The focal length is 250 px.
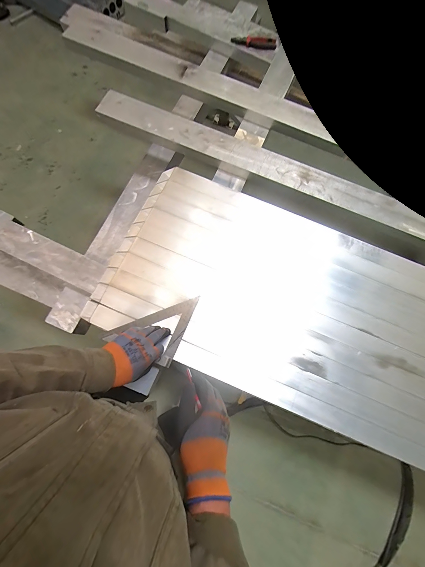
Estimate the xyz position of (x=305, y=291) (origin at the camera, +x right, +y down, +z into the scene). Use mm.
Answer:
(256, 22, 682)

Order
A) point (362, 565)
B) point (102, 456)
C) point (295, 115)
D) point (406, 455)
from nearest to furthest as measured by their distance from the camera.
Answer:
1. point (102, 456)
2. point (406, 455)
3. point (295, 115)
4. point (362, 565)

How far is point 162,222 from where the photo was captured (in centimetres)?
69.6

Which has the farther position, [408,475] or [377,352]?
[408,475]

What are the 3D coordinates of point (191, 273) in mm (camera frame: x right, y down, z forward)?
(-58, -28, 676)

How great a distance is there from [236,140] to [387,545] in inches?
72.95

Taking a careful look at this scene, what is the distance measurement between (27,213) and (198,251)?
4.205ft

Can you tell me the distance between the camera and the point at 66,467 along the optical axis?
215 mm

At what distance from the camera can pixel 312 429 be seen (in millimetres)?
1271

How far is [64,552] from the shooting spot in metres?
0.168

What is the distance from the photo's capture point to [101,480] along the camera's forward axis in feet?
0.709

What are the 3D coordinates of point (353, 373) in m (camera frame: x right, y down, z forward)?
(0.350, 0.222, 0.617)

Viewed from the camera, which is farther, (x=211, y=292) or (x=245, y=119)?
(x=245, y=119)

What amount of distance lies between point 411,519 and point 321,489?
417 mm

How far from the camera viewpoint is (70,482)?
0.208 meters

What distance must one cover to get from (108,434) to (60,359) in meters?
0.203

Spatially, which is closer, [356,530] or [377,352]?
[377,352]

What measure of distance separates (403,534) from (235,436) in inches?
34.42

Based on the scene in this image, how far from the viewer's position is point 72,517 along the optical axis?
0.187 meters

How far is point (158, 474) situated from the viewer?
26.1 centimetres

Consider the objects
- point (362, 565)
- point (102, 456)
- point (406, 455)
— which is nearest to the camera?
point (102, 456)

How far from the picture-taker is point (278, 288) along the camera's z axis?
27.35 inches

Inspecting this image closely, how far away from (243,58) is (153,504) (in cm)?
154.4
